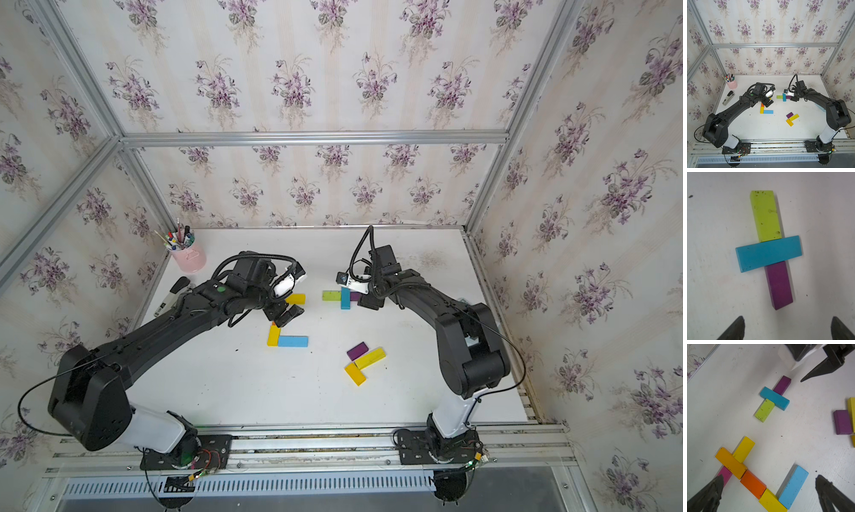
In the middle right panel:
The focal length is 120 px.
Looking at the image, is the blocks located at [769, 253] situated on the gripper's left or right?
left
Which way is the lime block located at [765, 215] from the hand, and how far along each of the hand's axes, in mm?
left 28, up 64, forward 101
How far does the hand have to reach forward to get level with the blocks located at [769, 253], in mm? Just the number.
81
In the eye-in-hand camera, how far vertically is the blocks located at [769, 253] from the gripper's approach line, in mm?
up 20
